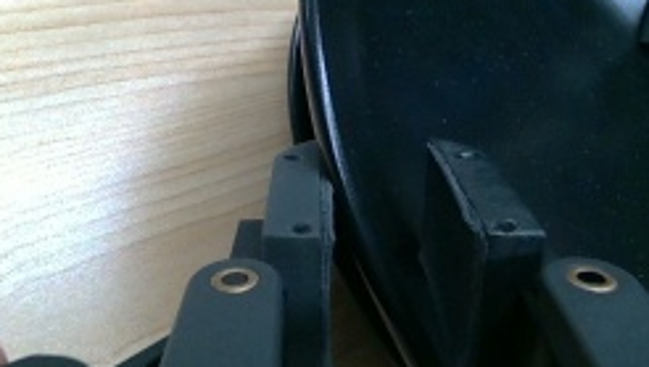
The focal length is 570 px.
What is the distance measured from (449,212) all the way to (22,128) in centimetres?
10.8

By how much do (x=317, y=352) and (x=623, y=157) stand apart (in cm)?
16.8

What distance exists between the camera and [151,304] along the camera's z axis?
138 mm

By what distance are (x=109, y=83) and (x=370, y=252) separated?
101 mm

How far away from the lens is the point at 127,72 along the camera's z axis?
0.531 feet

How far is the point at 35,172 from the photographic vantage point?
13.7cm

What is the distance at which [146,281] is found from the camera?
0.140m

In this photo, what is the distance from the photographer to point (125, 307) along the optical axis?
135 millimetres

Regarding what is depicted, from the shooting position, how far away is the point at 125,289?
137mm

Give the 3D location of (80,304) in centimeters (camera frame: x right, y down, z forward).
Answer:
(-5.5, 2.7, 13.0)

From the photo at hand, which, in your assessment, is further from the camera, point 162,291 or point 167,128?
point 167,128

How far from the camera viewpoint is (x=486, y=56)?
18.3 cm

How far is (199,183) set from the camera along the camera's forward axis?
0.158 metres

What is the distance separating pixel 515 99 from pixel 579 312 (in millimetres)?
130

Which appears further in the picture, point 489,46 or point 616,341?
point 489,46

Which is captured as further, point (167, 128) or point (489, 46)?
point (489, 46)

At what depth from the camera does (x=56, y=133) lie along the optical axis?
0.472ft

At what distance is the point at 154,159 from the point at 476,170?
3.68 inches

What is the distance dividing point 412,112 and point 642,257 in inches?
3.91

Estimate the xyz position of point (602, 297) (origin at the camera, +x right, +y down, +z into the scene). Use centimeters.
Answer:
(3.3, 1.3, 6.8)

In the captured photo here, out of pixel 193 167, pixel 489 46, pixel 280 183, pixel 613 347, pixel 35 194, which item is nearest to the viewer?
pixel 613 347

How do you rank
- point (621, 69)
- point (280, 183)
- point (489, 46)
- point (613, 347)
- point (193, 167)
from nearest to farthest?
1. point (613, 347)
2. point (280, 183)
3. point (193, 167)
4. point (489, 46)
5. point (621, 69)

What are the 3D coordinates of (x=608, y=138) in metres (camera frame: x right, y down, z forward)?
(0.102, -0.016, 0.204)
